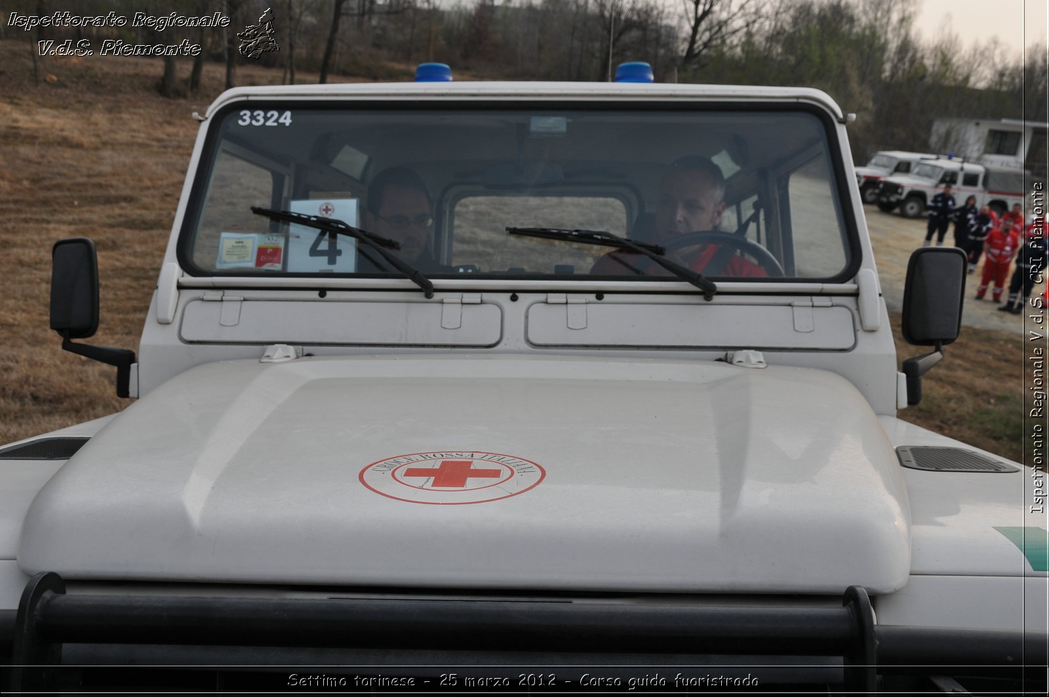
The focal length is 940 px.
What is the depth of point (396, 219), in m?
2.84
